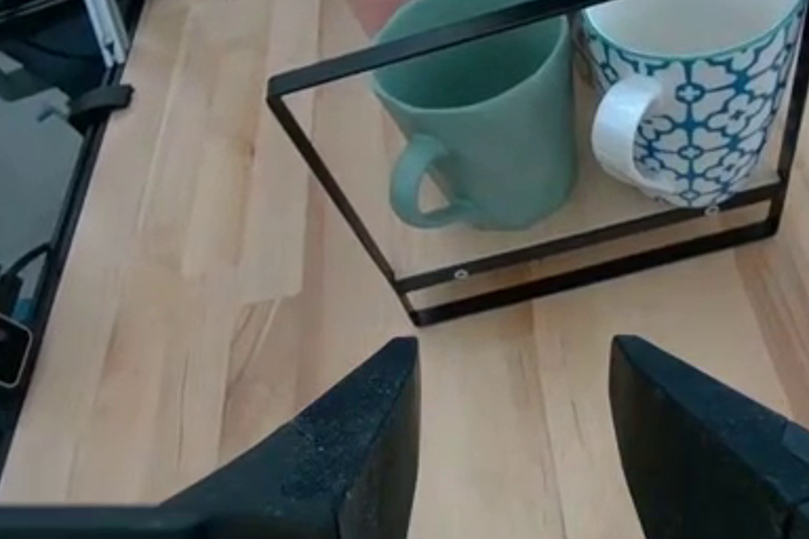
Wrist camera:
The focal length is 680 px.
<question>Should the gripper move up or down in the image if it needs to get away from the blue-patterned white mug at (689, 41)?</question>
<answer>Down</answer>
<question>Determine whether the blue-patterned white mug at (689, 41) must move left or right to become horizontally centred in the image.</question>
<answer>Left</answer>
